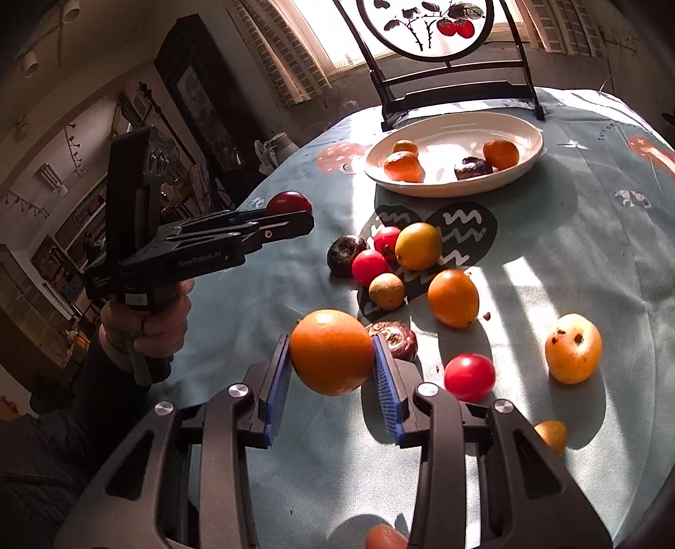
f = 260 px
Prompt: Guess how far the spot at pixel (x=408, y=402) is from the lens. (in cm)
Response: The camera is 7.6 centimeters from the spot at pixel (x=408, y=402).

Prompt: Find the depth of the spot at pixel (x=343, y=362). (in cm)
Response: It's roughly 10.4 centimeters from the lens.

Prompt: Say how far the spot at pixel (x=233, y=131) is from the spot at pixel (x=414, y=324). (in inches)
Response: 67.7 inches or so.

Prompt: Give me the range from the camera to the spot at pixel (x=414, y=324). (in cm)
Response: Maybe 18.2 centimeters.

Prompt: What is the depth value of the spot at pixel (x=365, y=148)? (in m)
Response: It's roughly 0.466 meters from the lens.

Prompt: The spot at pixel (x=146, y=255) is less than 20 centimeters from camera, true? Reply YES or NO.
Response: YES.

